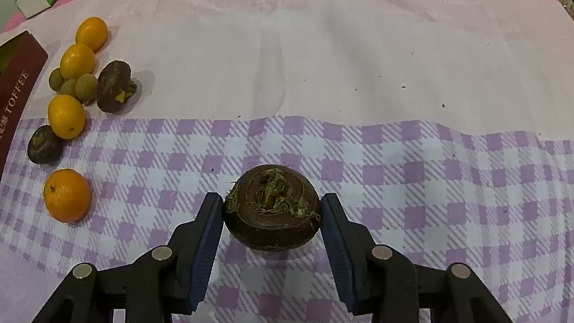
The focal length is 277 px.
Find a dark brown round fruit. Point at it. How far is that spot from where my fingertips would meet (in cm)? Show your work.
Where the fingertips would meet: pixel (272, 205), depth ≈ 12.9 cm
Dark brown round fruit: pixel (272, 213), depth ≈ 10.0 cm
Ahead = object depth − fingertip depth = 10.0 − 12.9 = -2.9 cm
Right of the fingertips ≈ 0.0 cm
Down from the fingertips ≈ -0.5 cm
Straight-line distance = √(ahead² + right² + down²) = √((-2.9)² + 0.0² + (-0.5)²) = 2.9 cm
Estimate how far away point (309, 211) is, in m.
0.100
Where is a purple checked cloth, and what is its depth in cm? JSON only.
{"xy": [407, 184], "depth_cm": 14.3}
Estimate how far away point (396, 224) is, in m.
0.136
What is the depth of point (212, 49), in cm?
22.2
